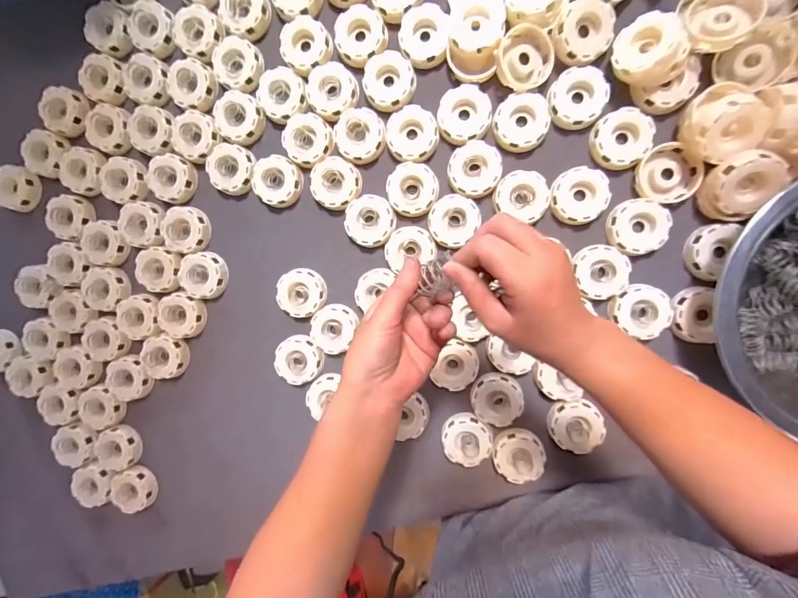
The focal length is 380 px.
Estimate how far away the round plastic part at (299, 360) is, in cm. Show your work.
Edges: (298, 334), (298, 386)
Physical span ~ 7.2 cm
Span in pixels = 386 - 334 = 52 px
Depth = focal length * physical span / span in pixels = 380 * 7.2 / 52 = 52.6 cm
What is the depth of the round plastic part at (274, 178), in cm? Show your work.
Edges: (277, 154), (277, 208)
Physical span ~ 7.3 cm
Span in pixels = 208 - 154 = 54 px
Depth = focal length * physical span / span in pixels = 380 * 7.3 / 54 = 51.4 cm
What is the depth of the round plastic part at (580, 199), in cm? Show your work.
Edges: (550, 194), (611, 194)
Physical span ~ 7.5 cm
Span in pixels = 611 - 550 = 61 px
Depth = focal length * physical span / span in pixels = 380 * 7.5 / 61 = 46.7 cm
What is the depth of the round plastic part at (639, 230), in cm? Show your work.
Edges: (605, 224), (672, 224)
Physical span ~ 8.2 cm
Span in pixels = 672 - 605 = 67 px
Depth = focal length * physical span / span in pixels = 380 * 8.2 / 67 = 46.5 cm
